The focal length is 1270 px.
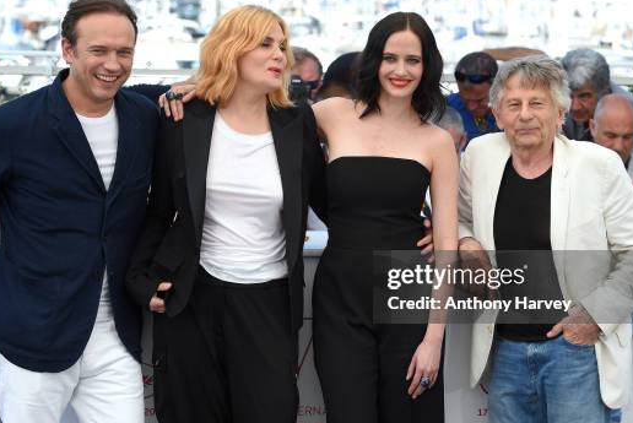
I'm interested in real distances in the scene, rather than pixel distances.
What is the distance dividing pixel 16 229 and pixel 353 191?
3.61ft

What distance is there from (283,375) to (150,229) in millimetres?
660

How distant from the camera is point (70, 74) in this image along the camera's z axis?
13.6 ft

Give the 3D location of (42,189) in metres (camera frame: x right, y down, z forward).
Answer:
(-0.86, -0.07, 3.97)

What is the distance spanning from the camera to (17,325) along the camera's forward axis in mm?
3967

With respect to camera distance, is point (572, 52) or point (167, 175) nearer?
point (167, 175)

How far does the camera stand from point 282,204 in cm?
416

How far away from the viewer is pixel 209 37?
427 centimetres

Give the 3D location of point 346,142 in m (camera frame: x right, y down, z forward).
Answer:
(0.10, -0.23, 4.32)

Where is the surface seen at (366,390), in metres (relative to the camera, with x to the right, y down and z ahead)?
(0.16, 0.59, 4.19)

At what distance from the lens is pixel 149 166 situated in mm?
4186

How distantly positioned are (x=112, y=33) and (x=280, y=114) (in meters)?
0.63

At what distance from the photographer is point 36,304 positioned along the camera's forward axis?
3981mm

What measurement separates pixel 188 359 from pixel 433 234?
3.03ft

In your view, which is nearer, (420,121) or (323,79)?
(420,121)

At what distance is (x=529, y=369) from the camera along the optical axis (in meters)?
4.29

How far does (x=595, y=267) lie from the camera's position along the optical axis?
4311 mm

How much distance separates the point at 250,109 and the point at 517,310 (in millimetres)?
1143

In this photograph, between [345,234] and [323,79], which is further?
[323,79]

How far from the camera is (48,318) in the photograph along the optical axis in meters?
3.96

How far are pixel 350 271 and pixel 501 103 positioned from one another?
784 mm
